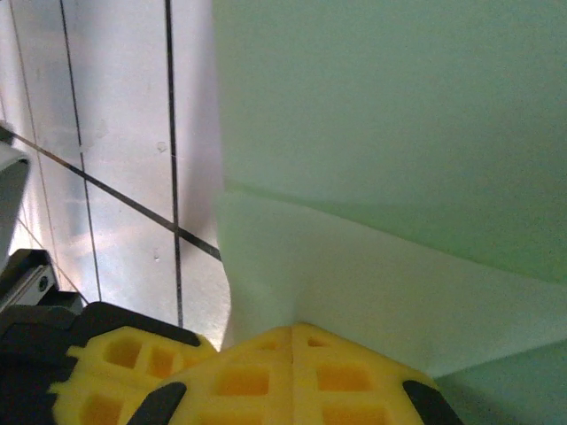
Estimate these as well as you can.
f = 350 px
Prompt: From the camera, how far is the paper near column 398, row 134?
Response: 6.5 cm.

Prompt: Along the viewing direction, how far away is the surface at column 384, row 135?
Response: 6.7 cm.

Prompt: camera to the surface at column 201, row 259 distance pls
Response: 12.5 cm.

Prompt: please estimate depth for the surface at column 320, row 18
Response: 7.1 cm.

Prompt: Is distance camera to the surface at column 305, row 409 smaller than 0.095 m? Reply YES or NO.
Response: YES.

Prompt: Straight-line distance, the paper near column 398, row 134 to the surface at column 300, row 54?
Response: 2.9 cm.

